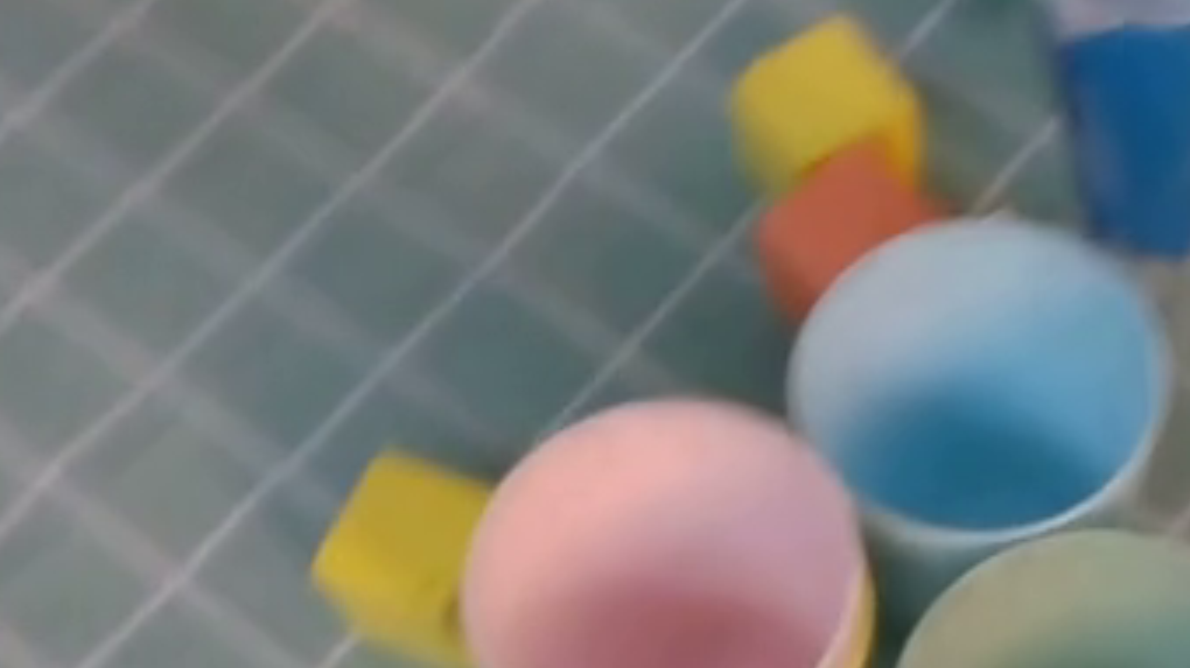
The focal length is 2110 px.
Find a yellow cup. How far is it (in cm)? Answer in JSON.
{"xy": [670, 592], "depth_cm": 47.0}
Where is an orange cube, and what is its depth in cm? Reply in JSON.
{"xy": [855, 204], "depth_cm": 50.5}
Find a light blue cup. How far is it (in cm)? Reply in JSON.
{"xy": [978, 379], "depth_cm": 48.4}
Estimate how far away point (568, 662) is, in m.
0.445
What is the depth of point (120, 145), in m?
0.575
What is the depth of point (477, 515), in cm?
49.1
